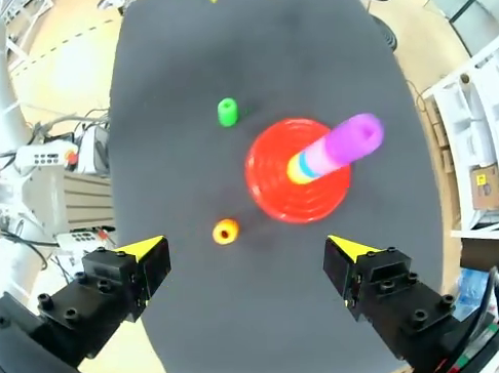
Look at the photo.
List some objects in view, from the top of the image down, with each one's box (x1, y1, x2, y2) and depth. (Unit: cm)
1. green cylinder: [218, 97, 239, 127]; 31.7 cm
2. cardboard box: [425, 100, 442, 125]; 116.8 cm
3. red plate: [245, 119, 351, 223]; 32.2 cm
4. yellow ring: [286, 154, 313, 184]; 30.3 cm
5. orange ring: [213, 218, 239, 245]; 29.1 cm

